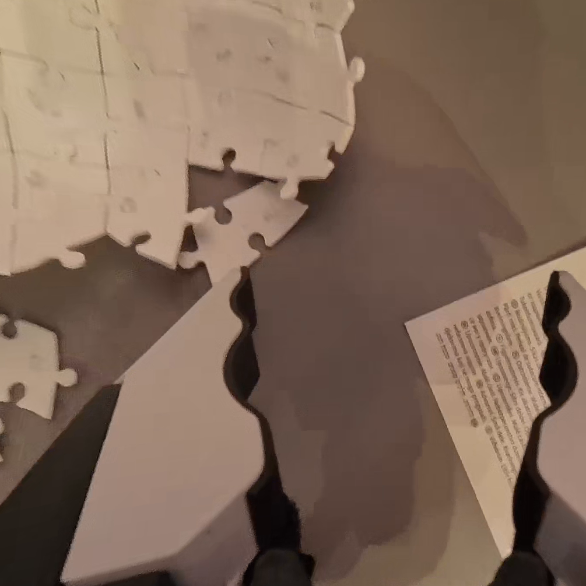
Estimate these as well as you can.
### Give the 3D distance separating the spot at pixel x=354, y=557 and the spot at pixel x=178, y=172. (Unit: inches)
About 5.5 in

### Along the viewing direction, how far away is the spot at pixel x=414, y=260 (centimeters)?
About 15.6 cm

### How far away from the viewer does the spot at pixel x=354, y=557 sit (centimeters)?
About 15.7 cm

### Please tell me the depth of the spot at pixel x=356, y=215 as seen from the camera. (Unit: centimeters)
About 16.0 cm

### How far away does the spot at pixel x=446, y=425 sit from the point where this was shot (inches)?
About 6.0 in

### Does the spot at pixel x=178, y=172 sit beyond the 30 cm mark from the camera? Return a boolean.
False

